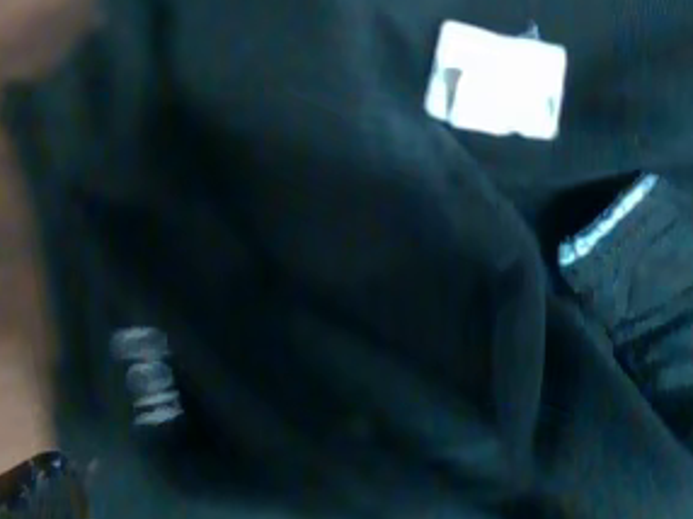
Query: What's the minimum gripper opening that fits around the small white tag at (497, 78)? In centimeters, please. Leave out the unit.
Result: 3.1
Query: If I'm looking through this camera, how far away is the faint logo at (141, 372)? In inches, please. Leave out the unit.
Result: 6.2
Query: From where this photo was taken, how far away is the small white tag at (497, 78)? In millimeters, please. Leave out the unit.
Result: 184
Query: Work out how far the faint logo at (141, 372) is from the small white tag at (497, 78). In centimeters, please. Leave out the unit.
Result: 10.1
